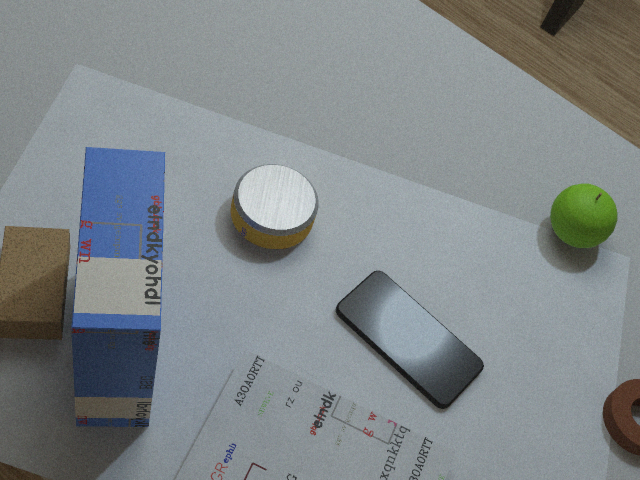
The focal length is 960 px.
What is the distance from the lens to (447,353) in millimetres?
918

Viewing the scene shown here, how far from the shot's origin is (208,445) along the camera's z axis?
0.811 m

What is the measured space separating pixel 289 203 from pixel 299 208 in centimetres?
1.1

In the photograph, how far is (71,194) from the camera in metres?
0.938

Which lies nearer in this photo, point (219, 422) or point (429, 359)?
point (219, 422)

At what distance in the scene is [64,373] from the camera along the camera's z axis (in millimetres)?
841

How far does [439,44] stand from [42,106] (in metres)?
0.470

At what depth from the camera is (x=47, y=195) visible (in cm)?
93.2

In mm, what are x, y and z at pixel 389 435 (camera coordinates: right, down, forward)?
(62, 174, 848)

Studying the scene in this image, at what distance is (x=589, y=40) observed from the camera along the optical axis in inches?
82.84

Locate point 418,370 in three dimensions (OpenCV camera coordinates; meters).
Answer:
(0.093, 0.123, 0.902)

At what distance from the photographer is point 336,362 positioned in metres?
0.899

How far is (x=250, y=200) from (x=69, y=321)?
0.206 m

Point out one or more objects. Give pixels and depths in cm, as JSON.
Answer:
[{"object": "can", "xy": [274, 206], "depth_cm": 93.5}, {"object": "box", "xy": [118, 287], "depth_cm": 68.4}]

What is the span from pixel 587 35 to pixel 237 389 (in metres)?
1.546

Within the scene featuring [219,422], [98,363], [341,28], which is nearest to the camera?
[98,363]

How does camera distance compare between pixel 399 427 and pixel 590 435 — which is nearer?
pixel 399 427

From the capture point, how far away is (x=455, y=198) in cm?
102.9
